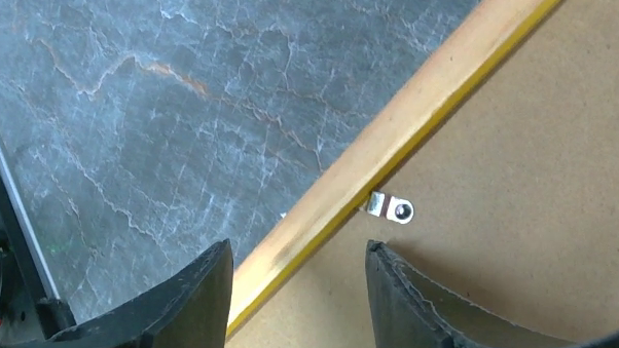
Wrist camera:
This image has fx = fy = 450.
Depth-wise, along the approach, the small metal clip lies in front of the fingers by 14 mm.
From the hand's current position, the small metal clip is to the right.
